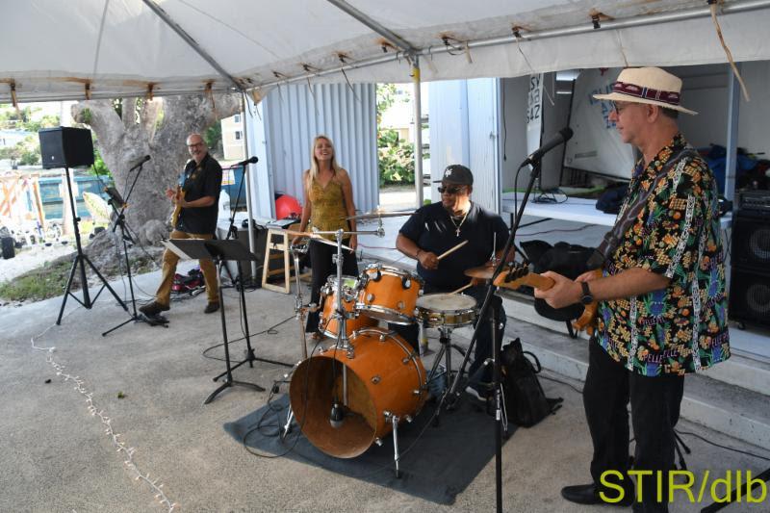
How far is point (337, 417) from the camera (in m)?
3.352
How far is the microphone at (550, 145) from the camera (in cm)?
205.1
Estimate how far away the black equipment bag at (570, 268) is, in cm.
233.0
